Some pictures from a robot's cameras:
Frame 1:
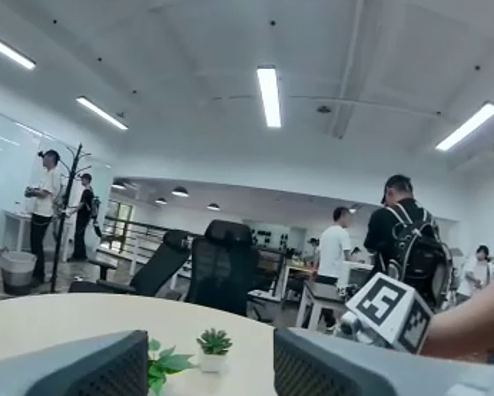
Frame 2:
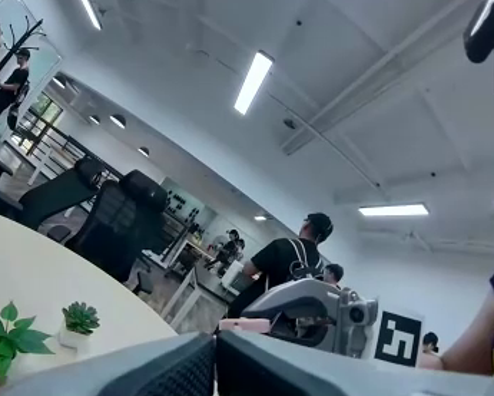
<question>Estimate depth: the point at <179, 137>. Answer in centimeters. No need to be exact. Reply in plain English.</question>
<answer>The point at <179, 137> sits 406 cm from the camera.</answer>
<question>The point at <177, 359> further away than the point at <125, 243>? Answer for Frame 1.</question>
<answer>no</answer>
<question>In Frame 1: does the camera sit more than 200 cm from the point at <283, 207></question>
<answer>yes</answer>
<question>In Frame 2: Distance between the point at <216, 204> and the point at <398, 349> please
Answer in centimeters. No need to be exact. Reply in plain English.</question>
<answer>In the real scene, the point at <216, 204> and the point at <398, 349> are separated by 462 cm, point to point.</answer>
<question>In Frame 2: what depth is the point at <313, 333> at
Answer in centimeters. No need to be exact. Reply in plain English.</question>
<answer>The point at <313, 333> lies at roughly 22 cm from the camera.</answer>
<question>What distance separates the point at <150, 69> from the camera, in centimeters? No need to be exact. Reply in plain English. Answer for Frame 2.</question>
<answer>The distance from the camera to the point at <150, 69> comes out to 395 cm.</answer>
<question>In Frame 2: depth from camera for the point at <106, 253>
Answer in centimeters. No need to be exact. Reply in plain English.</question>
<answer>Along the camera's viewing axis, the point at <106, 253> is 116 cm out.</answer>
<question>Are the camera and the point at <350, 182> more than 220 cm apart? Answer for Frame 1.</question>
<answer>yes</answer>
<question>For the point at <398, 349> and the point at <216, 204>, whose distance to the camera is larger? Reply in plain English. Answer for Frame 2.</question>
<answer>In terms of distance to the camera, between the point at <398, 349> and the point at <216, 204> the larger belongs to the point at <216, 204>.</answer>
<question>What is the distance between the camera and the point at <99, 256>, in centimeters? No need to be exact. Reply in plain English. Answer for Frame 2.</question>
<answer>The point at <99, 256> appears at a camera distance of 114 cm.</answer>
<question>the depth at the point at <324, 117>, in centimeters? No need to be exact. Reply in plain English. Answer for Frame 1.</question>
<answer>Seen from the camera, the point at <324, 117> lies at a depth of 389 cm.</answer>
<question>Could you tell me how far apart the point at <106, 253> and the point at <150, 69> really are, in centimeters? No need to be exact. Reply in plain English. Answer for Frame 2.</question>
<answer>In the real scene, the point at <106, 253> and the point at <150, 69> are separated by 426 cm, point to point.</answer>
